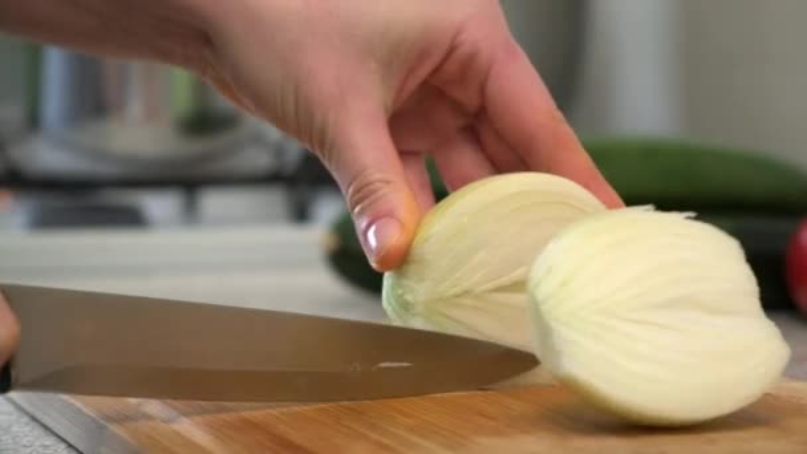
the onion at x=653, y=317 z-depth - 573 mm
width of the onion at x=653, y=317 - 82 mm
